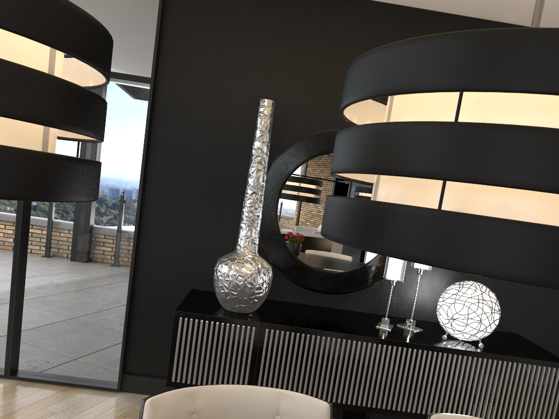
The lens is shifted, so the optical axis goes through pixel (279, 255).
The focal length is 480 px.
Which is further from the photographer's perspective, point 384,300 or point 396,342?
point 384,300

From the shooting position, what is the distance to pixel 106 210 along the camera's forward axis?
3109 millimetres

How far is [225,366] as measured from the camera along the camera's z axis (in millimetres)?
2661

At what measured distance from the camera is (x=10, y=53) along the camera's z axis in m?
0.63

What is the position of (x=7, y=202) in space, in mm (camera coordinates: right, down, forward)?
(-1736, -342, 3081)

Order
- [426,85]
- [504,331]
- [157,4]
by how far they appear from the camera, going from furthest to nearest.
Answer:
[504,331]
[157,4]
[426,85]

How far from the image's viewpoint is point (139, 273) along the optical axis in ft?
10.4

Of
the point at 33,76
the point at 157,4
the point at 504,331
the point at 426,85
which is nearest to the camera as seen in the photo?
the point at 426,85

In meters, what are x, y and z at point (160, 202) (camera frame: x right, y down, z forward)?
(-0.77, -0.35, 3.12)

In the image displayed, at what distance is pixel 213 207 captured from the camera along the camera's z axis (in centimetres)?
313

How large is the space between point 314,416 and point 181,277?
5.89 feet

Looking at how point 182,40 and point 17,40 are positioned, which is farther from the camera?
point 182,40

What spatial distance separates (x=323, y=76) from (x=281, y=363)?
1.79m

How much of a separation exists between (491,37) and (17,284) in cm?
325

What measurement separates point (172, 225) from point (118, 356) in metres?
0.96

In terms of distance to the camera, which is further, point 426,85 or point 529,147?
point 426,85

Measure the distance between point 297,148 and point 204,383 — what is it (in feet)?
5.06

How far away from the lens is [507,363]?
2.70 meters

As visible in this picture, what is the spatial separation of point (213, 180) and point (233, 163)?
17 cm

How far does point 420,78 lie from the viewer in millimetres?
559

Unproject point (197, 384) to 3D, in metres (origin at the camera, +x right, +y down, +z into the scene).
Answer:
(-0.46, 0.72, 2.67)

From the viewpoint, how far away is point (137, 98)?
9.92 ft

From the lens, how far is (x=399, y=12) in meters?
3.01
